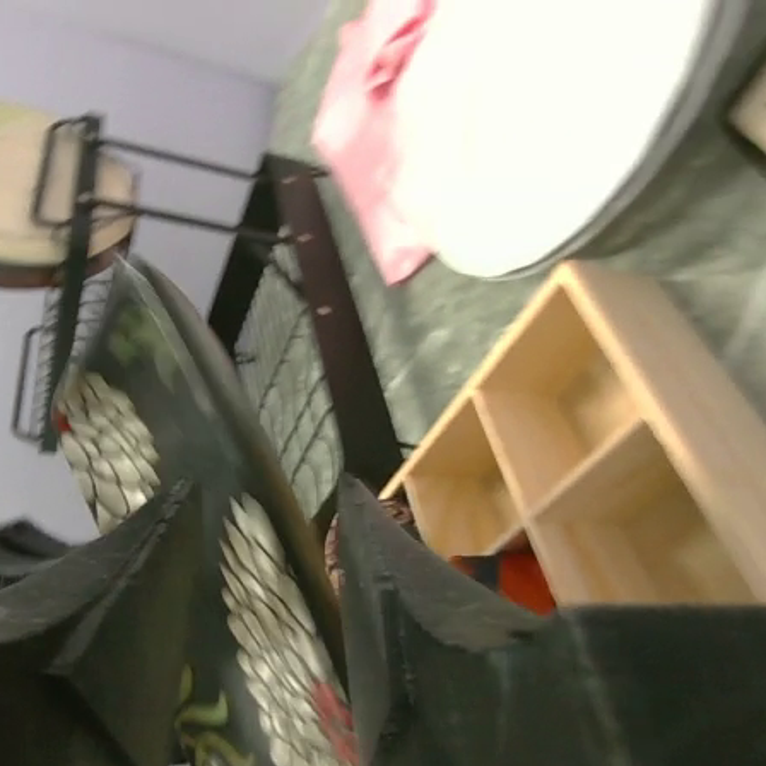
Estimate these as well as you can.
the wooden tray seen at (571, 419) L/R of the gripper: Right.
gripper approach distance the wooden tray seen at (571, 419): 13.0 centimeters.
